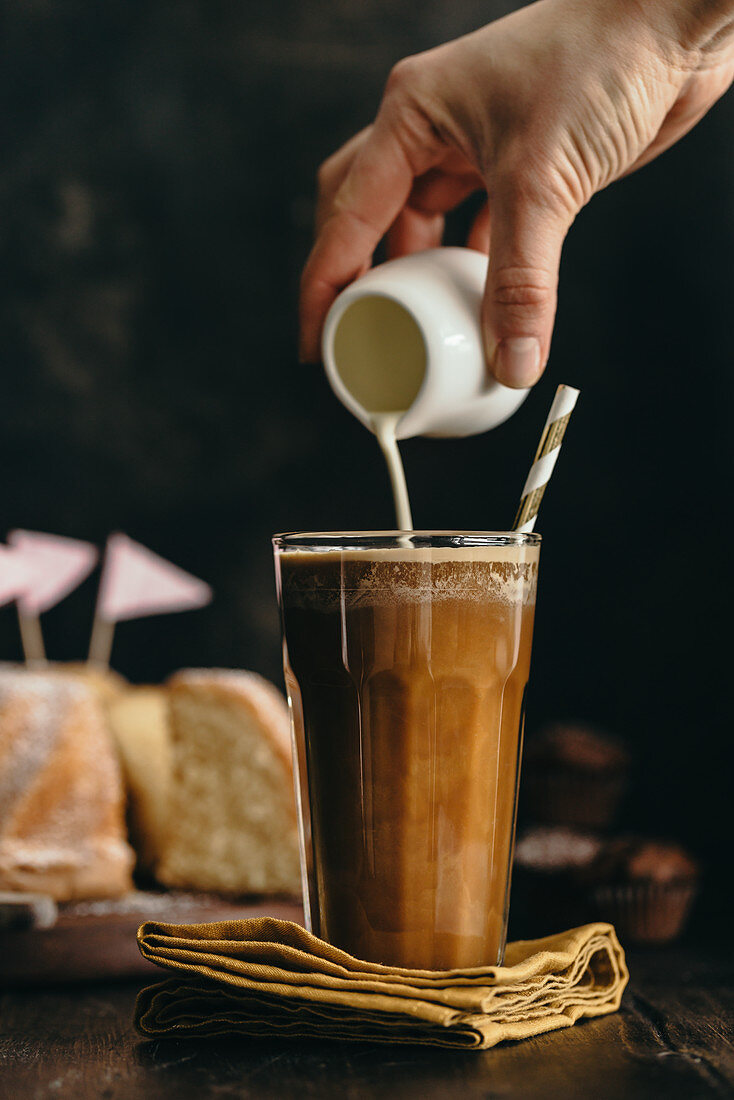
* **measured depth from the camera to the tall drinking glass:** 52.6 cm
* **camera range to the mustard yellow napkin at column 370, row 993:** 49.2 cm
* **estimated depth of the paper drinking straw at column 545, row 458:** 55.0 cm
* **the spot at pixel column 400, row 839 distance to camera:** 52.2 cm
